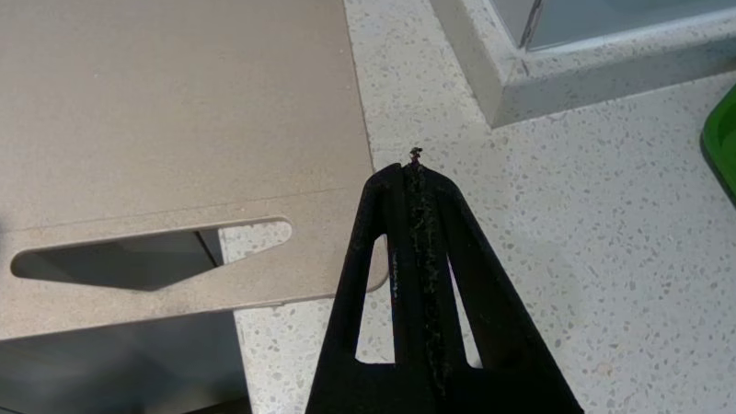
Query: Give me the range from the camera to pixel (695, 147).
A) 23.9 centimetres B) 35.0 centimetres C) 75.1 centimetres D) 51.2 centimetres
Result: B
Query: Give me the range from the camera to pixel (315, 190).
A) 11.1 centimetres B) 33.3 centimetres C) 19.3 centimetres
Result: B
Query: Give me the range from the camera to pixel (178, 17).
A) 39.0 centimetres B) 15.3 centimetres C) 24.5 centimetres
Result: A
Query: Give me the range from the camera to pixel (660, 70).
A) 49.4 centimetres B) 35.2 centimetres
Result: B
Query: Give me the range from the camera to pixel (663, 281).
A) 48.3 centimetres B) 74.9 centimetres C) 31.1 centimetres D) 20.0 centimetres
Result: C
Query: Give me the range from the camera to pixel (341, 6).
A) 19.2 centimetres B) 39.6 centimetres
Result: B
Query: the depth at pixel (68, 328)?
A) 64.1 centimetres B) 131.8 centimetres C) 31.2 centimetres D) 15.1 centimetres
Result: C
